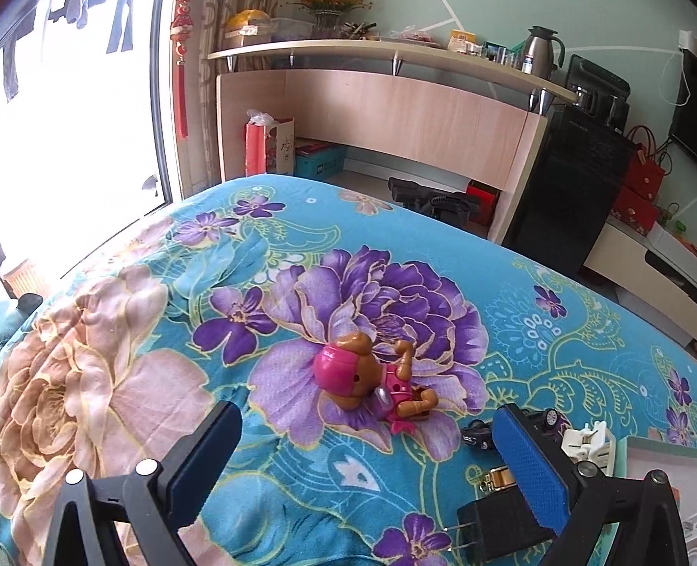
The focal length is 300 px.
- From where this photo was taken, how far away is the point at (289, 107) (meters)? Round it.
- 1.42 meters from the camera.
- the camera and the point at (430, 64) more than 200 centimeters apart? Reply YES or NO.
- NO.
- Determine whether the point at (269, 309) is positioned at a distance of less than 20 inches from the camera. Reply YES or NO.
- YES.
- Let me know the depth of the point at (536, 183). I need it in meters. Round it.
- Close to 0.95 meters.
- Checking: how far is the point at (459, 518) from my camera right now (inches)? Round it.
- 5 inches.
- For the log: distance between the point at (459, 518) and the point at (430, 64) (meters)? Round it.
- Around 1.50 meters.
